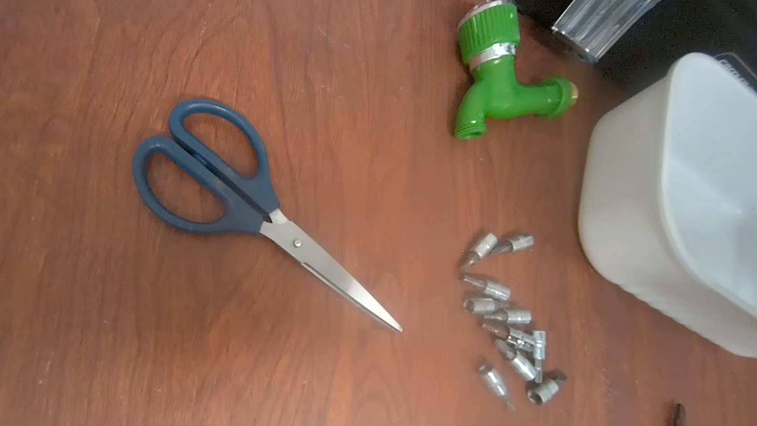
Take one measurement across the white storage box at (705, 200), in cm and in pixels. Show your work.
Actual size: about 20.5 cm
Endpoints: (705, 55), (705, 337)
Apparent size = 337 - 55 = 282 px
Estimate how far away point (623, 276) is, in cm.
25.7
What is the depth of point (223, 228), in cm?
17.7
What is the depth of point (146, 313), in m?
0.168
